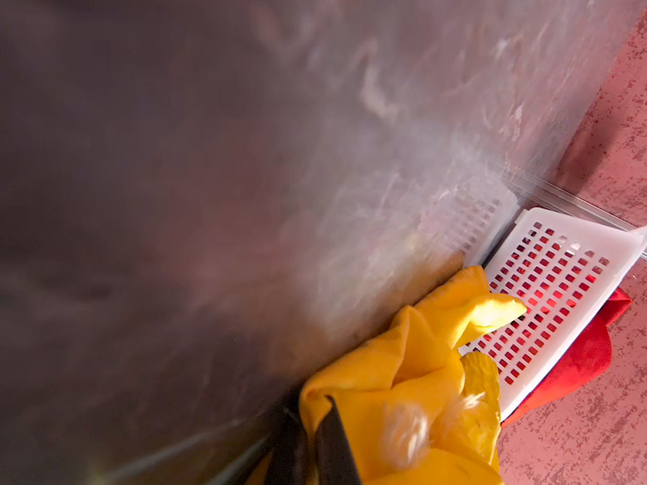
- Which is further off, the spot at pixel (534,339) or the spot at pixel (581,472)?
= spot at pixel (581,472)
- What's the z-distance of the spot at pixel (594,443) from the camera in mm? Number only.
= 621
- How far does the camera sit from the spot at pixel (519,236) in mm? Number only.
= 418
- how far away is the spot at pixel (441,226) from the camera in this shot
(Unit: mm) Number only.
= 119
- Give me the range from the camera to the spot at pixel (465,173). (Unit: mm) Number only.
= 103
